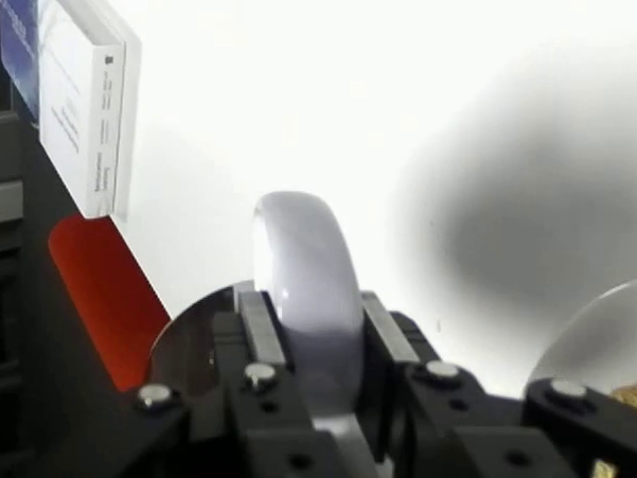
**please estimate depth for the point at 53,412
Options: 242.4 cm | 491.9 cm**
491.9 cm

**Depth check: which is nearer the camera, the point at 265,4 or the point at 334,273?
Options: the point at 265,4 | the point at 334,273**
the point at 334,273

**In the actual world, the point at 334,273 is how far from the point at 444,296?
Options: 29.4 cm | 130.4 cm | 48.3 cm | 79.3 cm**
29.4 cm

**Please tell me the depth of the point at 266,145 as seen from the camera.
Options: 40.1 cm | 28.2 cm | 81.1 cm | 57.0 cm**
57.0 cm

**Taking depth into account, what's the distance between the point at 84,72 and the point at 31,171?
Options: 1331.3 cm | 373.1 cm | 871.2 cm | 570.1 cm**
373.1 cm

